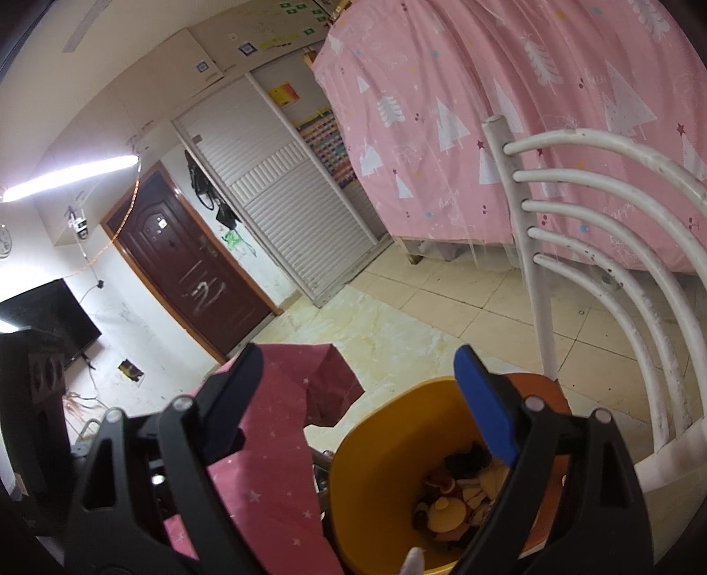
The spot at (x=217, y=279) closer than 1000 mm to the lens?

No

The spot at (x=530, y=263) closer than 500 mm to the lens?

Yes

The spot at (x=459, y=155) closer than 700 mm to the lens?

No

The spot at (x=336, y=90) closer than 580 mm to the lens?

No

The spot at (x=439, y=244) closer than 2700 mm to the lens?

Yes

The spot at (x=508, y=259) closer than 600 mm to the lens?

No

